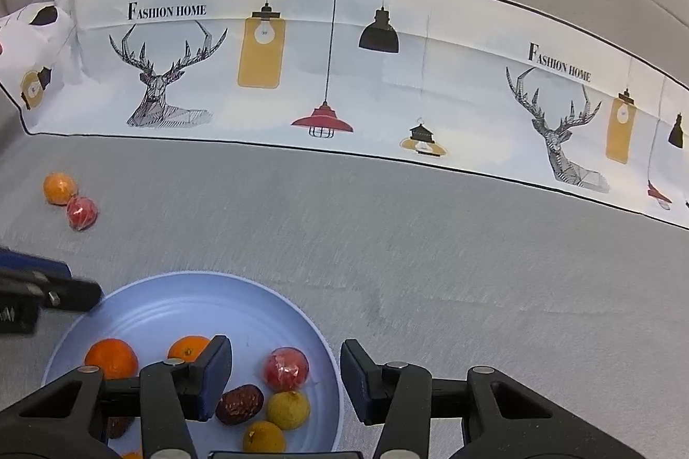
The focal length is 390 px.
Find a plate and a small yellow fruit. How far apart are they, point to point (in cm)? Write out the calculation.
Plate: at (149, 314), depth ≈ 28.3 cm
Small yellow fruit: at (288, 410), depth ≈ 22.3 cm
Gap in the image plane ≈ 11.7 cm
Depth gap = 28.3 - 22.3 = 6.0 cm
Total distance = √(gap in the image plane² + depth gap²) = √(11.7² + 6.0²) = 13.1 cm
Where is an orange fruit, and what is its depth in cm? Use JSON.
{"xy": [112, 356], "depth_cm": 23.4}
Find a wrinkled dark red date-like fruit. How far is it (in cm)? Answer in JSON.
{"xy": [242, 403], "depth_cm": 22.9}
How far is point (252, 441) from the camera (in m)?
0.21
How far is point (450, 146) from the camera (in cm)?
48.1
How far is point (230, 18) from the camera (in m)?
0.50
